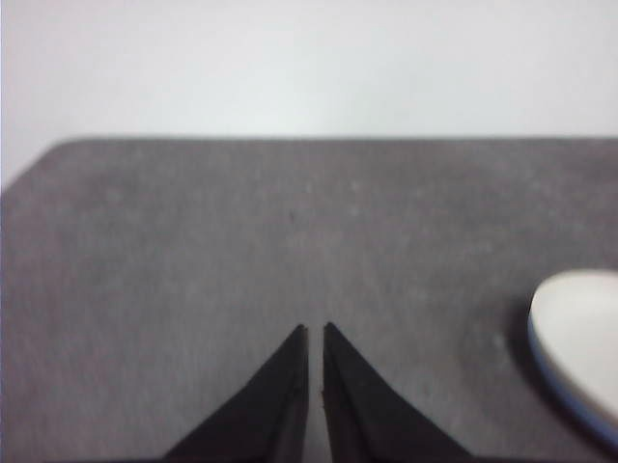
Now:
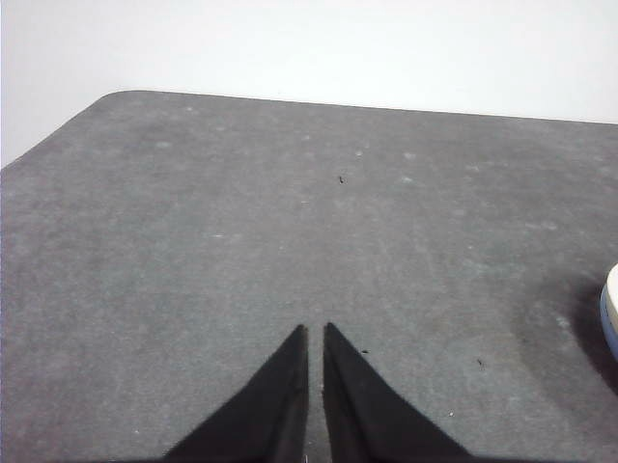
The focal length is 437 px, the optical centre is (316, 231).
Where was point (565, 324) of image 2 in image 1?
[500, 344]
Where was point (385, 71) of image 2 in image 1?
[329, 105]
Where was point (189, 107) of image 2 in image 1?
[140, 152]
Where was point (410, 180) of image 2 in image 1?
[357, 212]
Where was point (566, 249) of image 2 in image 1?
[500, 268]
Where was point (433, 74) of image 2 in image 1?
[373, 105]
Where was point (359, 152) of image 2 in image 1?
[309, 187]
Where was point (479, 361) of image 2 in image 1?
[425, 386]
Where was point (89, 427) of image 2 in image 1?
out of view
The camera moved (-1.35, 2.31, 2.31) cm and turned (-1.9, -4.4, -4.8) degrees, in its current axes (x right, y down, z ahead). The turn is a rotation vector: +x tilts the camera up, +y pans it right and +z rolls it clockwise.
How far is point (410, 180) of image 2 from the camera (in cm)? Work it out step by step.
Same point in image 1: (357, 212)
Lens distortion: small
Corrected for the turn = (357, 212) rotated by (1.9, 4.4, 4.8) degrees = (393, 202)
Parallax in y = 202 − 180 = 22 px
Pixels from centre = 202 − 231 = -29 px
Depth = (focal length × move down − pixels from centre × move ahead) / parallax = (437 × 2.31 − (-29) × 2.31) / 22 = (1009.47 − (-66.99)) / 22 = 1076.46 / 22 = 48.9 cm
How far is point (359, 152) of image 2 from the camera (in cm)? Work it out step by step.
Same point in image 1: (309, 187)
Lens distortion: small
Corrected for the turn = (309, 187) rotated by (1.9, 4.4, 4.8) degrees = (347, 173)
Parallax in y = 173 − 152 = 21 px
Pixels from centre = 173 − 231 = -58 px
Depth = (focal length × move down − pixels from centre × move ahead) / parallax = (437 × 2.31 − (-58) × 2.31) / 21 = (1009.47 − (-133.98)) / 21 = 1143.45 / 21 = 54.5 cm
